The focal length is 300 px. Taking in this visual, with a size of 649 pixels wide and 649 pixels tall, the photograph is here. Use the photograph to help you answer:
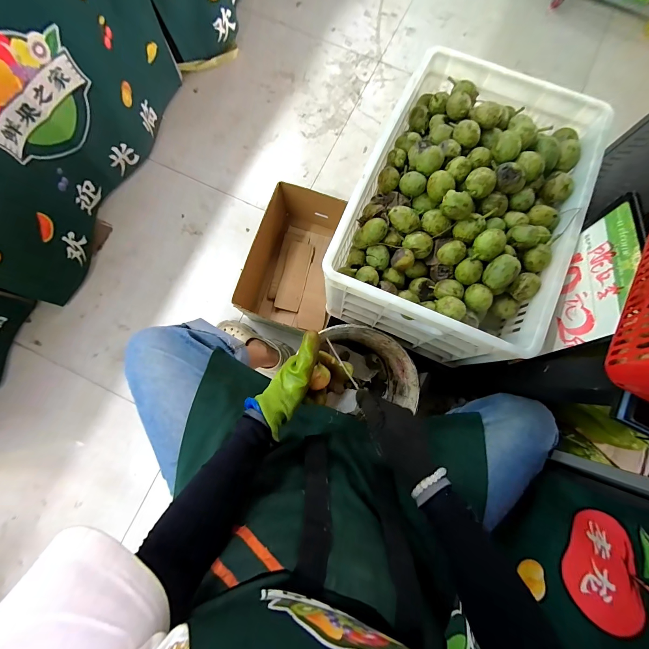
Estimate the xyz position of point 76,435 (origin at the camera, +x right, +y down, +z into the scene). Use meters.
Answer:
(-0.784, 0.349, 0.952)

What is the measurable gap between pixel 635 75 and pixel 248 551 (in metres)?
2.180

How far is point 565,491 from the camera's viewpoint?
20.42 inches

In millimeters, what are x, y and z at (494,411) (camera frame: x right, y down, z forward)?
(298, 153, 527)

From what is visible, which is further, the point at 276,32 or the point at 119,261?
the point at 276,32

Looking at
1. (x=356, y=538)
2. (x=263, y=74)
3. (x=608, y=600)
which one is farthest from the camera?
(x=263, y=74)

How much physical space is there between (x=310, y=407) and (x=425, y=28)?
160.5 cm

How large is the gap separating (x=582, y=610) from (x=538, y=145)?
2.459 ft

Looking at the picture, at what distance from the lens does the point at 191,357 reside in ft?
1.835

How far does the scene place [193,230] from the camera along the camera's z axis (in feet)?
3.542

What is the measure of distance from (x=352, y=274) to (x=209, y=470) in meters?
0.381

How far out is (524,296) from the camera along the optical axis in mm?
511

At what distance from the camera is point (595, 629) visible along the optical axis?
1.327 ft

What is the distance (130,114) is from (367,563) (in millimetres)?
1368

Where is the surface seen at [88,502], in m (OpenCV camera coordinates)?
(-0.729, 0.549, 0.929)

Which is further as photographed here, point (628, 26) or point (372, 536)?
point (628, 26)

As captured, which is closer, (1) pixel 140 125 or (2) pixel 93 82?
(2) pixel 93 82

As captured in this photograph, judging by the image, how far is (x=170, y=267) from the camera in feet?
3.456

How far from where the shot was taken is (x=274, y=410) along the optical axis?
404 mm

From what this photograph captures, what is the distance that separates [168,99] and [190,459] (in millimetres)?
1329

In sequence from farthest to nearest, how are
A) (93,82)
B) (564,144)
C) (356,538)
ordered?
(93,82)
(564,144)
(356,538)

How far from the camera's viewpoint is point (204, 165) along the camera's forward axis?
1.123 meters

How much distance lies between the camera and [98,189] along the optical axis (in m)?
1.041
